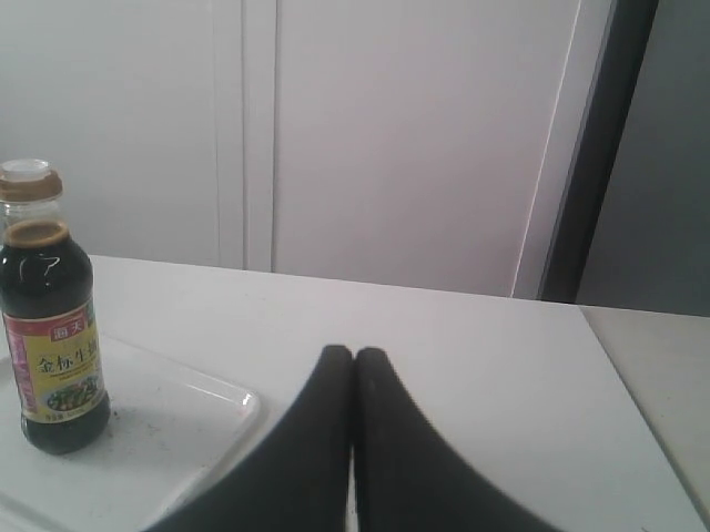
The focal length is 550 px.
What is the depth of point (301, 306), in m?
0.68
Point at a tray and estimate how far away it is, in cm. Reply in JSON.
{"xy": [181, 421], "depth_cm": 48.9}
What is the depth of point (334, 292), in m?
0.72
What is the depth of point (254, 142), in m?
1.16
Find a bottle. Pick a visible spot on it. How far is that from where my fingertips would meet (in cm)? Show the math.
Where the fingertips would meet: pixel (350, 388), depth ≈ 12.0 cm
Bottle: pixel (46, 268), depth ≈ 39.1 cm
Ahead = object depth - fingertip depth = 39.1 - 12.0 = 27.1 cm
Right of the fingertips ≈ -21.7 cm
Down from the fingertips ≈ -1.4 cm
Distance = √(ahead² + right² + down²) = √(27.1² + (-21.7)² + (-1.4)²) = 34.7 cm
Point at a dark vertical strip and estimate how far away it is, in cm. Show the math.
Position in the image: (632, 21)
Edge pixels: (579, 144), (614, 153)
Span in pixels = √((614 - 579)² + (153 - 144)²) = 36 px
Real span ≈ 6.5 cm
Depth = focal length · real span / span in pixels = 550 · 6.5 / 36 = 99.3 cm
